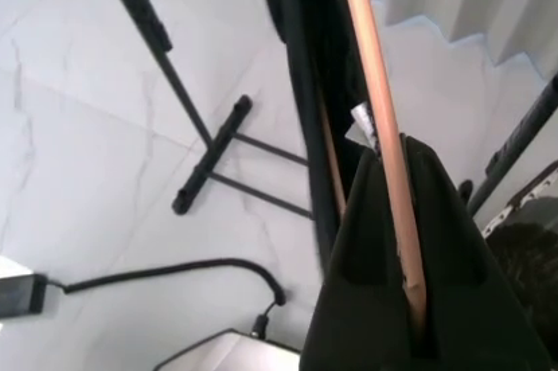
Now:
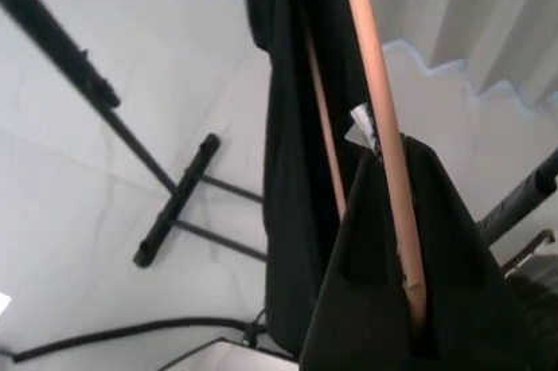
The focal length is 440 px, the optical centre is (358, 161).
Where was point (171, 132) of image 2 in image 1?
[208, 91]
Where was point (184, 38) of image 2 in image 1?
[219, 10]
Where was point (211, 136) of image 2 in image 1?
[244, 97]
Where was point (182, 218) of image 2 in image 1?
[216, 171]
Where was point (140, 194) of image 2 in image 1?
[178, 148]
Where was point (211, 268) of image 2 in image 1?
[244, 216]
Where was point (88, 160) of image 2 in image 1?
[130, 118]
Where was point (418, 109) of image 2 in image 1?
[439, 78]
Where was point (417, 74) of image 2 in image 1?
[438, 46]
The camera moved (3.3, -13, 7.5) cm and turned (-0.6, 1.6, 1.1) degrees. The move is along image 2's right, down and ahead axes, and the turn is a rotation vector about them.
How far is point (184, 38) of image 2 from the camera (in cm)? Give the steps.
Match in image 1: (219, 10)
Lens distortion: small
Corrected for the turn = (219, 10) rotated by (0.6, -1.6, -1.1) degrees = (202, 6)
Disparity in y = 6 - 38 = -32 px
Pixels from centre = 6 - 161 = -155 px
Depth = (focal length × move down - pixels from centre × move ahead) / disparity = (440 × (-13) - (-155) × 7.5) / (-32) = (-5720 - (-1162.5)) / (-32) = -4557.5 / (-32) = 142.4 cm
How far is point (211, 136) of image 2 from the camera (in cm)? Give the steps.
Match in image 1: (244, 97)
Lens distortion: small
Corrected for the turn = (244, 97) rotated by (0.6, -1.6, -1.1) degrees = (229, 94)
Disparity in y = 94 - 136 = -42 px
Pixels from centre = 94 - 161 = -67 px
Depth = (focal length × move down - pixels from centre × move ahead) / disparity = (440 × (-13) - (-67) × 7.5) / (-42) = (-5720 - (-502.5)) / (-42) = -5217.5 / (-42) = 124.2 cm
